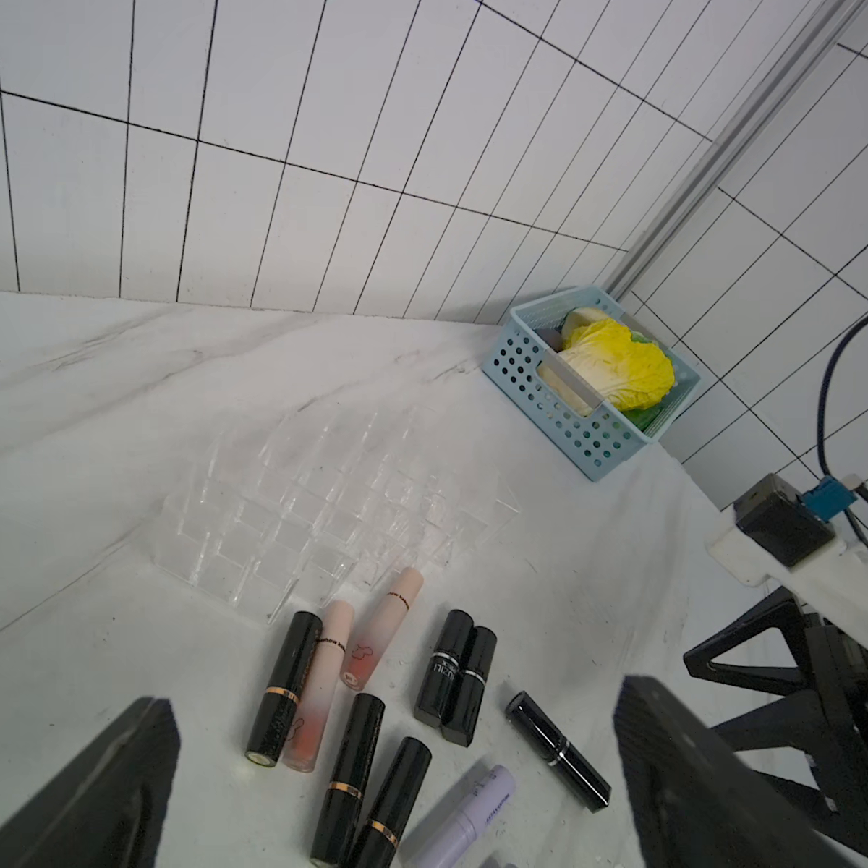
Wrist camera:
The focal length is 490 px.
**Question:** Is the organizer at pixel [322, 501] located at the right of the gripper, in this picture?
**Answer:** Nope

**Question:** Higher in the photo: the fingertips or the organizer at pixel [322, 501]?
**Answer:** The organizer at pixel [322, 501]

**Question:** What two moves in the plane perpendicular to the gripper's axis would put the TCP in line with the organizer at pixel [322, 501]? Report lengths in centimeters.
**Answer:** Left by 3.6 centimeters / down by 13.0 centimeters

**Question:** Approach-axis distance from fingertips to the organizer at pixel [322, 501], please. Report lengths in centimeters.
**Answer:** 26.1 centimeters

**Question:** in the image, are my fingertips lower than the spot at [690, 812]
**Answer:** Nope

